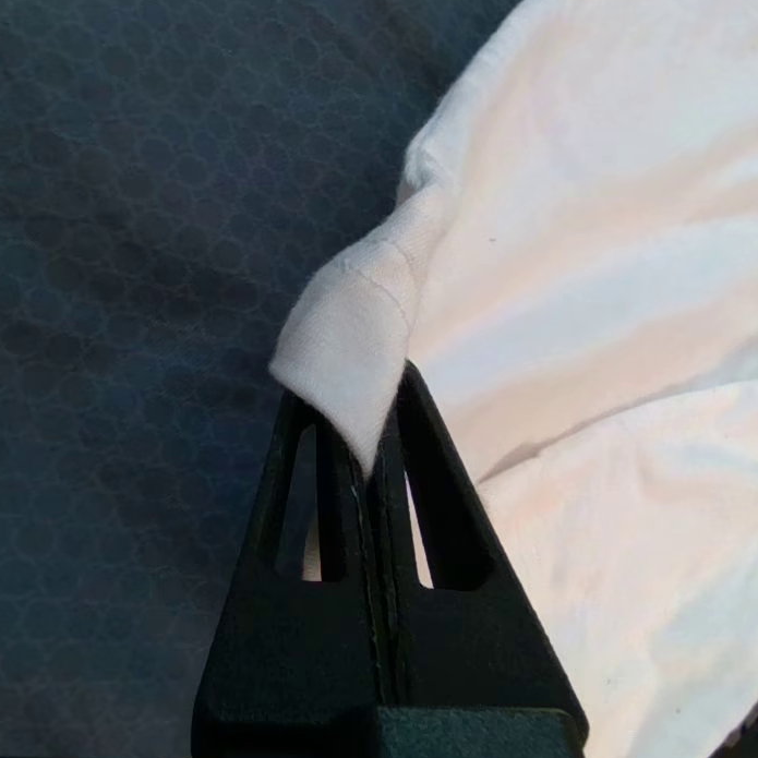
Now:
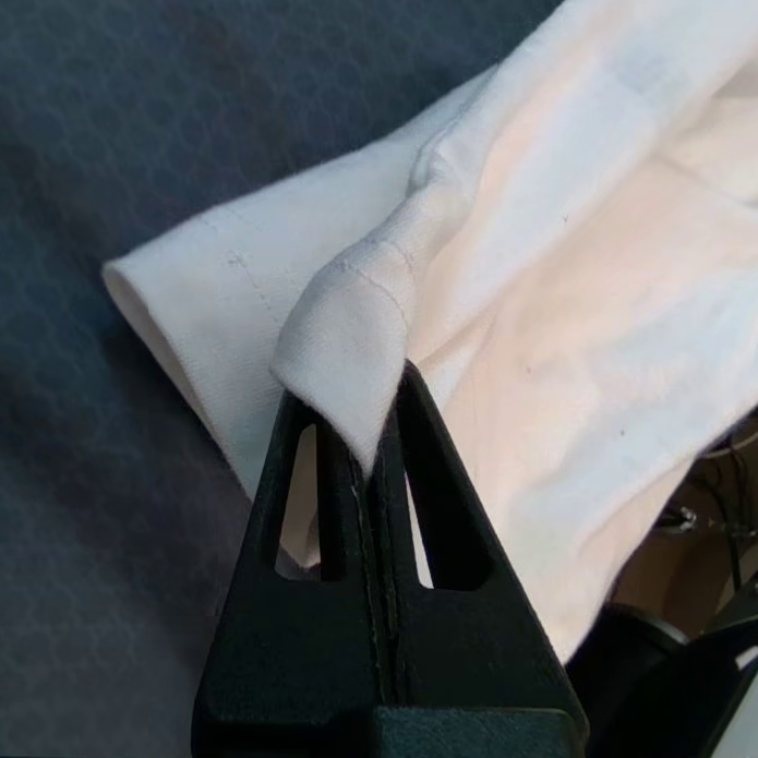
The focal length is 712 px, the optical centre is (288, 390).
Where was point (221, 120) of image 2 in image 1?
hidden
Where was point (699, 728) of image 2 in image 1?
out of view
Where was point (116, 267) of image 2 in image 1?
hidden
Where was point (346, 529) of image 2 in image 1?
on the gripper
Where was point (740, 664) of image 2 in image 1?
out of view
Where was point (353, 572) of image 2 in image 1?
on the gripper
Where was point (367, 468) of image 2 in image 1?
on the gripper
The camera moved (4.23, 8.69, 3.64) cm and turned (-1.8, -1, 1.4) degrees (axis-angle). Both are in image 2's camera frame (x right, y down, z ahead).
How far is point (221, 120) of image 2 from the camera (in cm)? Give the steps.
Match in image 1: hidden, so can't triangulate
Estimated depth ≈ 14.7 cm
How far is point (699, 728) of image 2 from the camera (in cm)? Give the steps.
Match in image 1: out of view, so can't triangulate
Estimated depth ≈ 40.3 cm
